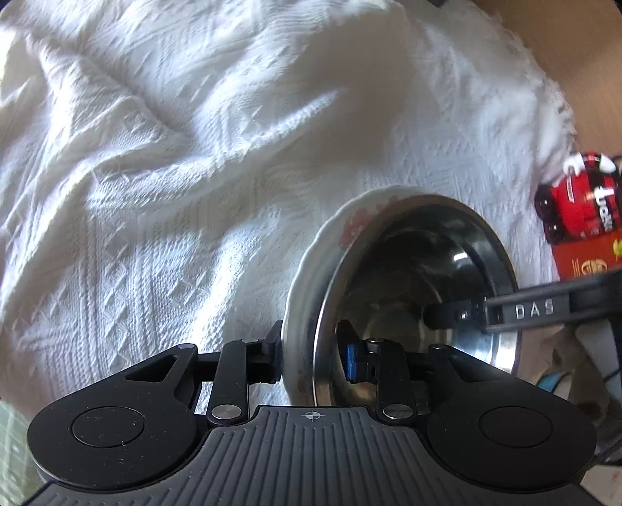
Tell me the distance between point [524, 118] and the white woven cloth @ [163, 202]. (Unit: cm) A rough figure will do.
41
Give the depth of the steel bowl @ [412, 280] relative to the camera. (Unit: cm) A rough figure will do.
17
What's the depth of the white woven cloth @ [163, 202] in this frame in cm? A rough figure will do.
15
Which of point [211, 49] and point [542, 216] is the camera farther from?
point [542, 216]
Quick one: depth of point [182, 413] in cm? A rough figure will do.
6
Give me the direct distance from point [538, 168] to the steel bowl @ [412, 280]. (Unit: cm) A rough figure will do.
34
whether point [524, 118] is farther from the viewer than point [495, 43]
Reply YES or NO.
YES.
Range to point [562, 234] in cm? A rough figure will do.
33
